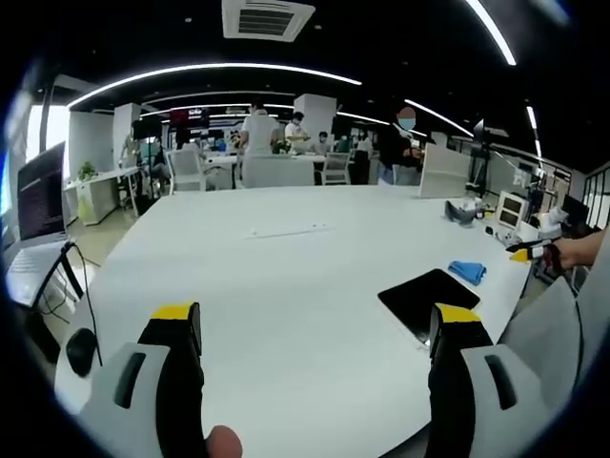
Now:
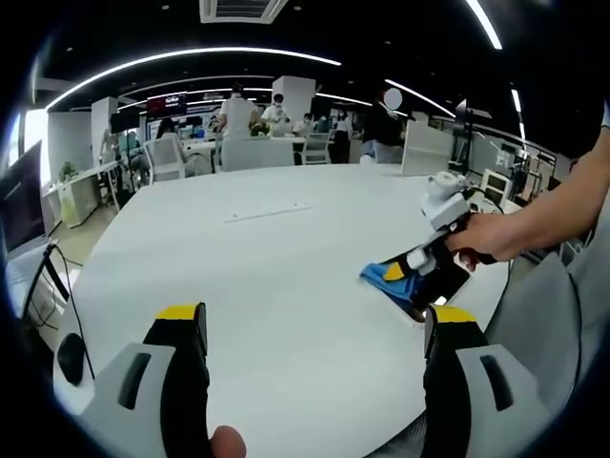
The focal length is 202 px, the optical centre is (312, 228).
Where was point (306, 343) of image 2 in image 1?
[317, 360]
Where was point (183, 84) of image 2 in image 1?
[206, 97]
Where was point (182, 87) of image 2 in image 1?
[205, 100]
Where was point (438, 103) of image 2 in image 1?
[457, 123]
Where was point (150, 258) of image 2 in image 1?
[168, 267]
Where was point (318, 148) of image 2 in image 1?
[338, 168]
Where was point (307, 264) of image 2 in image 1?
[323, 285]
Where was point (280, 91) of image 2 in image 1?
[301, 109]
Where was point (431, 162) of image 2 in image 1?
[448, 184]
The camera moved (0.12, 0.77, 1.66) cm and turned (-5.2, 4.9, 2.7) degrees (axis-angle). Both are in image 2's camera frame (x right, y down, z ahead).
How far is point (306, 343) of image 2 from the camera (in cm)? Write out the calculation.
In image 1: (317, 360)
Lens distortion: too large to triangulate
Estimated depth ≈ 25.6 cm
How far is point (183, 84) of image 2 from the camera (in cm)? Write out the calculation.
In image 1: (206, 97)
Lens distortion: too large to triangulate
Estimated depth ≈ 336.0 cm
